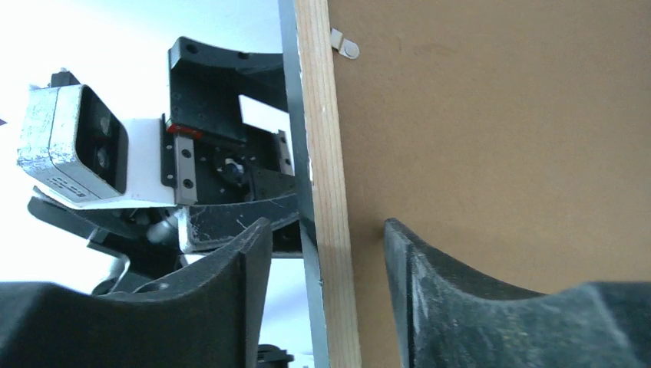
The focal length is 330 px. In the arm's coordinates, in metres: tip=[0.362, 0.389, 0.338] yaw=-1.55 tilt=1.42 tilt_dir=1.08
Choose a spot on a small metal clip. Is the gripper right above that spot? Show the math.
Small metal clip: at (342, 44)
Spot straight below the gripper: (436, 214)
Offset right in the picture ≈ -0.020 m
Offset up in the picture ≈ 0.074 m
Picture right, in the arm's axes = (cos(yaw), sin(yaw)) = (cos(-1.55), sin(-1.55)) = (0.021, -1.000)
Picture up, in the arm's axes = (-sin(yaw), cos(yaw)) = (1.000, 0.021)
Move = offset right * picture right + offset up * picture up = -0.020 * (0.021, -1.000) + 0.074 * (1.000, 0.021) = (0.074, 0.022) m
Target = tip + move = (0.362, 0.389) + (0.074, 0.022) = (0.436, 0.411) m
Distance to move = sqrt(0.074^2 + 0.022^2) = 0.077 m
Lined up (within 0.02 m)? 0.077 >= 0.02, so no
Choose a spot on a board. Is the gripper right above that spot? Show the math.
Board: at (480, 122)
Spot straight below the gripper: (436, 214)
Offset right in the picture ≈ -0.022 m, ignoring height (the point only appears right of the landing spot because of the viewpoint)
Offset up in the picture ≈ 0.038 m
Picture right, in the arm's axes = (cos(yaw), sin(yaw)) = (cos(-1.55), sin(-1.55)) = (0.021, -1.000)
Picture up, in the arm's axes = (-sin(yaw), cos(yaw)) = (1.000, 0.021)
Move = offset right * picture right + offset up * picture up = -0.022 * (0.021, -1.000) + 0.038 * (1.000, 0.021) = (0.038, 0.023) m
Target = tip + move = (0.362, 0.389) + (0.038, 0.023) = (0.400, 0.412) m
Distance to move = sqrt(0.038^2 + 0.023^2) = 0.044 m
Lined up (within 0.02 m)? 0.044 >= 0.02, so no
